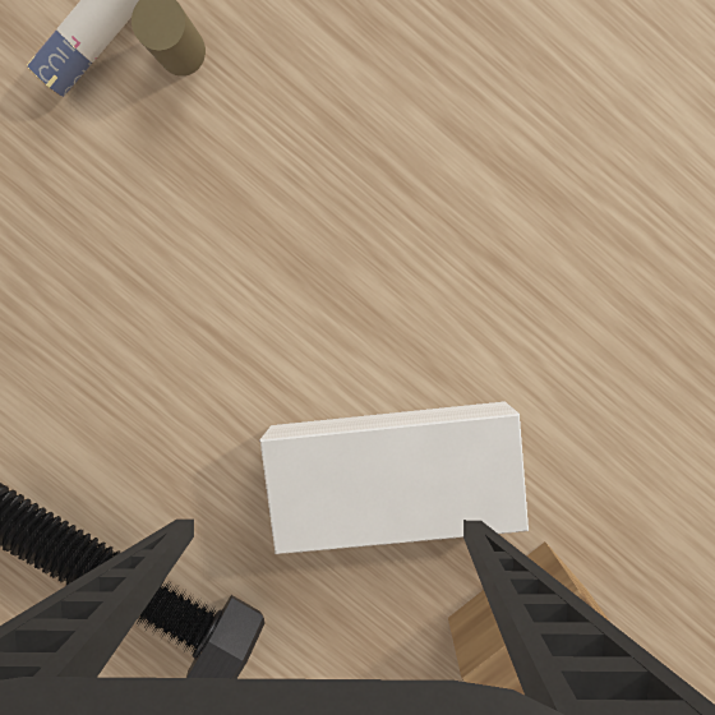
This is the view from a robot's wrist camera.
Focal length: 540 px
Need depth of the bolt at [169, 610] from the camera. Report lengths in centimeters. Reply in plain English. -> The depth is 21.0 centimeters.
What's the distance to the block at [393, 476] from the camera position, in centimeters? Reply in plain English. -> About 19.7 centimeters.
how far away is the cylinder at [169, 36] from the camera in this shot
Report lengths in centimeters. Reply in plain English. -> Maybe 18.3 centimeters.
